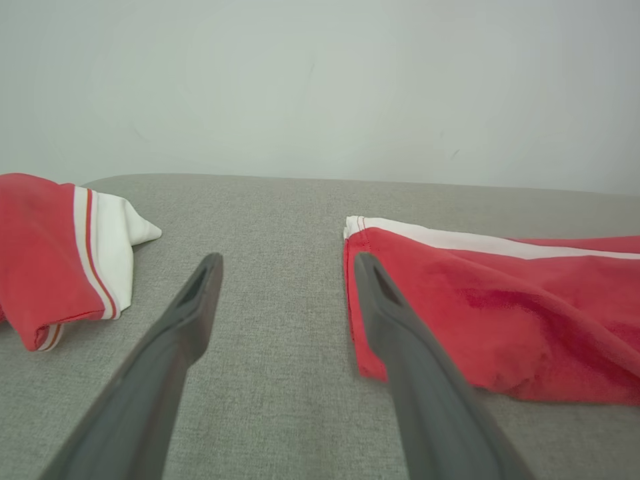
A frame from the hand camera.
Query: Work out how far the folded red garment seen at (524, 313) is from the camera's viewpoint.
Result: Close to 20.6 cm.
Query: Guess how far the plain pale wall seen at (285, 79) is from the lens.
Result: Close to 55.4 cm.
Query: Estimate the true distance between the white sleeve seen at (115, 227) and the grey woven cushion seen at (271, 213).
Result: I'd say 15.3 cm.
Query: Which one is more in the foreground, the spot at pixel (331, 239) or the jersey seen at (11, 247)?
Result: The jersey seen at (11, 247) is closest.
Query: How far is the white sleeve seen at (115, 227) from me, looking through this camera?
Result: Roughly 25.6 cm from the viewpoint.
Query: is the grey woven cushion seen at (271, 213) behind the spot at pixel (143, 280) depth-wise
Answer yes or no.
Result: yes
Query: depth of the spot at pixel (564, 235) relative to the spot at pixel (542, 389), how much more
Result: It's 15.7 cm farther away.
